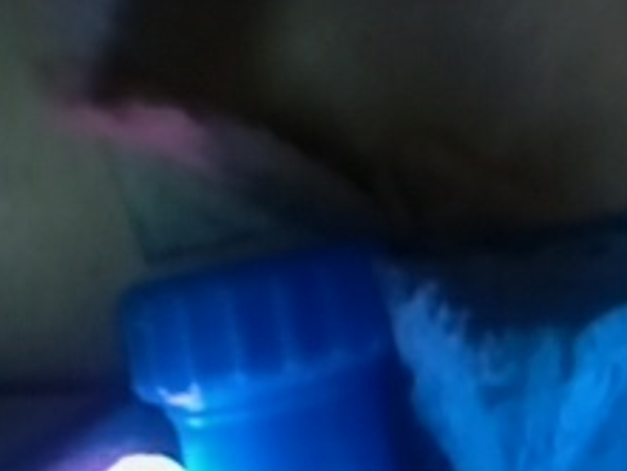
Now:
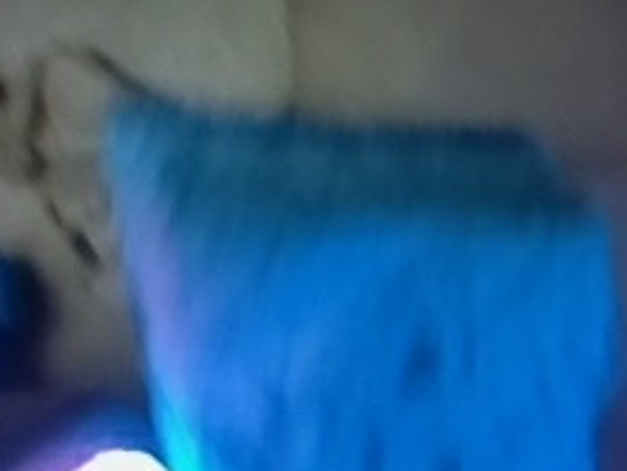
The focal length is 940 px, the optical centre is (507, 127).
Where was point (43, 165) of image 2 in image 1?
moved
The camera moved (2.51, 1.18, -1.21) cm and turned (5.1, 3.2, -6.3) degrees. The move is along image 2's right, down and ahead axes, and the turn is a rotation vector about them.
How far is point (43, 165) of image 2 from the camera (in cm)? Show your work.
In image 1: it moved, so can't triangulate
Depth by eye ≈ 7.7 cm
